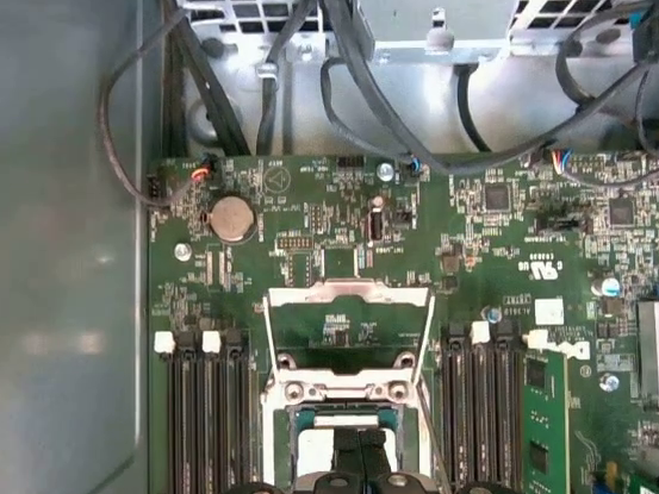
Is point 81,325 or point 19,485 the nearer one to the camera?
point 19,485

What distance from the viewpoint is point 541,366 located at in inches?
7.54

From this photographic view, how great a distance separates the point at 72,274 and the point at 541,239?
0.195m

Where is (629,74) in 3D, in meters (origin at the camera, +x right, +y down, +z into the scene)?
(0.129, -0.074, 0.203)

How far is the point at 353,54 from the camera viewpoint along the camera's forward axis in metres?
0.156

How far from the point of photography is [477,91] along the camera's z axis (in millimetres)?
237

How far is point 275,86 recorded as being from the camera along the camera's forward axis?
0.791ft

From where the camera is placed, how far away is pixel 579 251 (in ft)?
0.713

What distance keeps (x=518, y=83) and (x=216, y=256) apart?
0.563ft

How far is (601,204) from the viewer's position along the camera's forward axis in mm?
219

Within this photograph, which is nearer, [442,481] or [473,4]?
[473,4]

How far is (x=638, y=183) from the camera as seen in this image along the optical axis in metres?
0.208

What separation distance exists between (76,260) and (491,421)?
182mm

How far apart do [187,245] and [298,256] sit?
5.1 cm

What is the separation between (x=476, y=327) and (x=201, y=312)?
122 mm

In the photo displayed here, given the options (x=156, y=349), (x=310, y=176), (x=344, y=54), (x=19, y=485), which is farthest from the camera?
(x=310, y=176)

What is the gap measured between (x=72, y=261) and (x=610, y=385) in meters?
0.229

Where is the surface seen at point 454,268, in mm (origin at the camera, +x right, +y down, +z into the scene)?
(57, 10, 216)

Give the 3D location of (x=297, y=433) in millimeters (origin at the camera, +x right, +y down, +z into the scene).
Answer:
(-14, 83, 206)

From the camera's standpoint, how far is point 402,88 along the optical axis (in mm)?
238

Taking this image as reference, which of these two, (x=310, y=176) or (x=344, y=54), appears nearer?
(x=344, y=54)

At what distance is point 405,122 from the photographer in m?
0.237

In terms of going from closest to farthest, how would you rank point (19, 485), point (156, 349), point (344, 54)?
point (19, 485), point (344, 54), point (156, 349)
